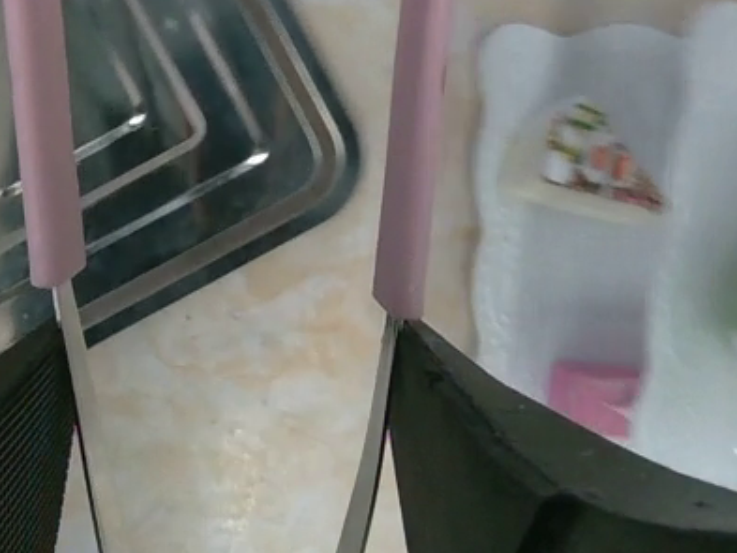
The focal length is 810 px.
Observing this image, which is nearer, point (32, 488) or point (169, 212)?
point (32, 488)

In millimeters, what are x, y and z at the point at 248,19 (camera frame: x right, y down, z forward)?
(-59, -126, 387)

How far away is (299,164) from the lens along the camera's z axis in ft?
1.301

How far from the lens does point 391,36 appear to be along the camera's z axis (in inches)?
15.73

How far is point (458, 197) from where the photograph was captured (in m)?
0.412

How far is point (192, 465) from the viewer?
1.321 ft

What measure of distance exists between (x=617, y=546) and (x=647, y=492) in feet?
0.043

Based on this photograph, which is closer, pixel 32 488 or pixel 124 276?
pixel 32 488

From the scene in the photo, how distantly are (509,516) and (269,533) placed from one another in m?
0.345

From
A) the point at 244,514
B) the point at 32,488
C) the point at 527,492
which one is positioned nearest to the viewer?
the point at 527,492

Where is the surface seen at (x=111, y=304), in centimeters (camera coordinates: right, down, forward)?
(-12.7, 1.4, 38.6)

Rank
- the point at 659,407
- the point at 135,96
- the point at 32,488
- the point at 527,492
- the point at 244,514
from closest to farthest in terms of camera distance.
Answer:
the point at 527,492 → the point at 32,488 → the point at 659,407 → the point at 135,96 → the point at 244,514

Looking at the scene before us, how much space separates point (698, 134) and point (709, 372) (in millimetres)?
78

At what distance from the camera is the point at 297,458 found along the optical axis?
0.411m

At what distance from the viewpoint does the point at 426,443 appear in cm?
12.2

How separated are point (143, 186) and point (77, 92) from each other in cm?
5.6

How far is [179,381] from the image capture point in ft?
1.305

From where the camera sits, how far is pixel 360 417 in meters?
0.414

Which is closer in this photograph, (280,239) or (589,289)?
(280,239)

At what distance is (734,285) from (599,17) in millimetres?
190

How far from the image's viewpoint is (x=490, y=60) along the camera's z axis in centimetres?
38.4

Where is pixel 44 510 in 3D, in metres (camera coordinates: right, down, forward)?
(-0.047, 0.034, 0.113)

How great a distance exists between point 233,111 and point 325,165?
5.2 cm
